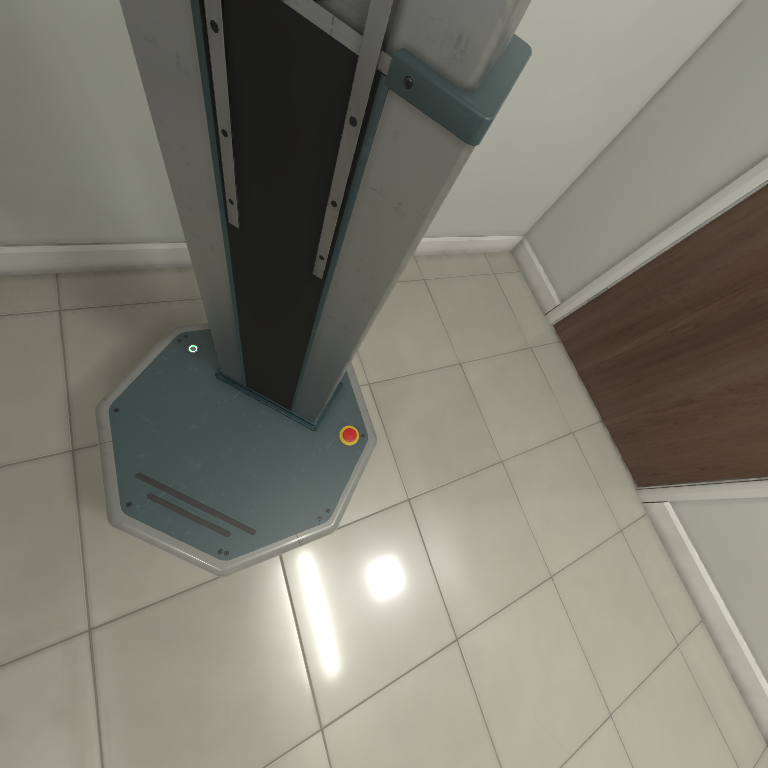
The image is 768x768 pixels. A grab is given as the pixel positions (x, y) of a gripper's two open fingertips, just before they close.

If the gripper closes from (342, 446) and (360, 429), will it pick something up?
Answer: Yes

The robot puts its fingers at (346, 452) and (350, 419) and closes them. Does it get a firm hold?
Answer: Yes

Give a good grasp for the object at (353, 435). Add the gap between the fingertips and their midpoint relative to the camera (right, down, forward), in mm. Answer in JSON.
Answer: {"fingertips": [[341, 426], [357, 444]], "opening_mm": 56, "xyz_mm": [-83, 122, 782]}

